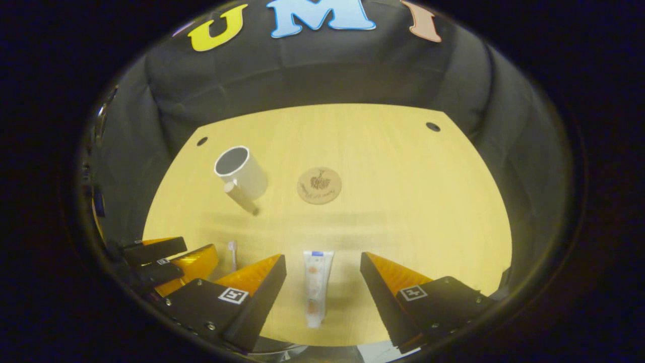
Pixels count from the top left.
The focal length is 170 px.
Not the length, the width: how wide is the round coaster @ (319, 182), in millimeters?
roughly 58 mm

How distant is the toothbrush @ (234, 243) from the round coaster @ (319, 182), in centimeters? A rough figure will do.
roughly 15 cm

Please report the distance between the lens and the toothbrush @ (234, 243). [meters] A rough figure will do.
roughly 0.20 m

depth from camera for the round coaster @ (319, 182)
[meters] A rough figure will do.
roughly 0.22 m

